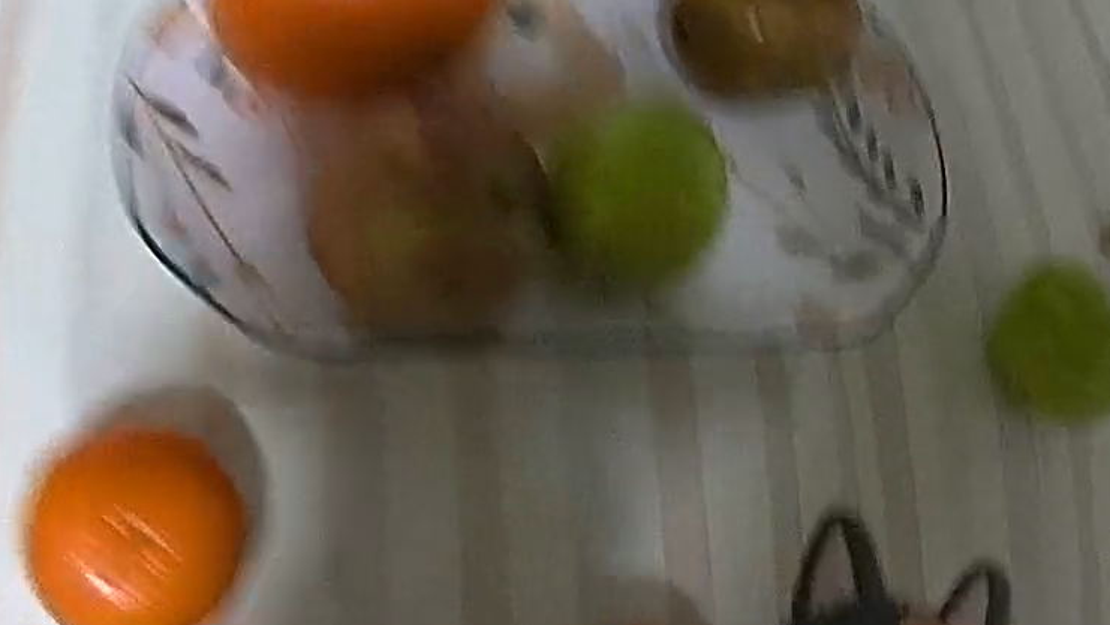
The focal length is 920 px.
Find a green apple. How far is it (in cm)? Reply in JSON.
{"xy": [637, 177], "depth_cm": 24.2}
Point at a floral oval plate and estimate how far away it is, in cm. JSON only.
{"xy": [838, 212], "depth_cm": 29.5}
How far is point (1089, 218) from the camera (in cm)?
31.9
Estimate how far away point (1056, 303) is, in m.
0.26
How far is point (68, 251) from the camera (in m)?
0.28
